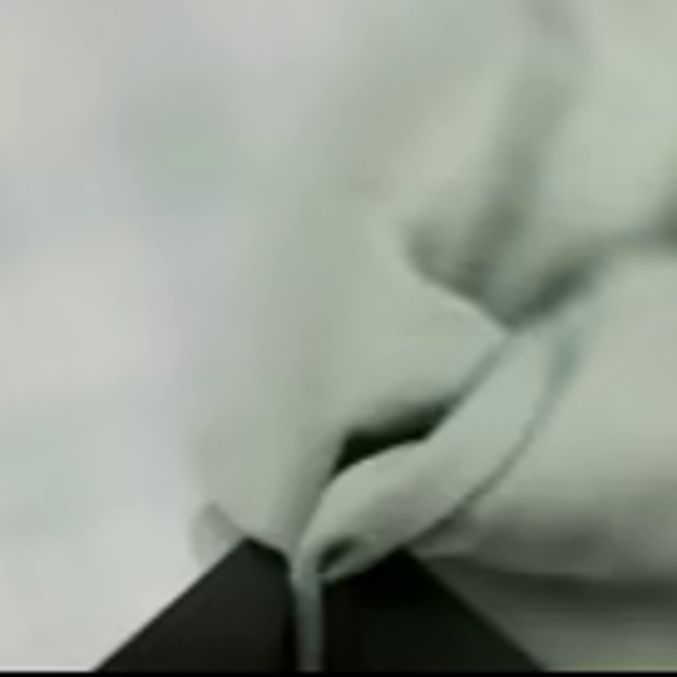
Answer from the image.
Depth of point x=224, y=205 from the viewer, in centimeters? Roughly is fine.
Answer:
34 centimeters
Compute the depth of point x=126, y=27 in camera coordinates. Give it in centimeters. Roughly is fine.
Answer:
34 centimeters
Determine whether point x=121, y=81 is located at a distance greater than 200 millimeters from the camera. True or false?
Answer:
True
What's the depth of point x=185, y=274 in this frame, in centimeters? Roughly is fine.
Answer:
34 centimeters
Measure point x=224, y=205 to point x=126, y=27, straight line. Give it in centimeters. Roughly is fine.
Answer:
6 centimeters
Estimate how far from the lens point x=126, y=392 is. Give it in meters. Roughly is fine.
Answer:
0.34 meters
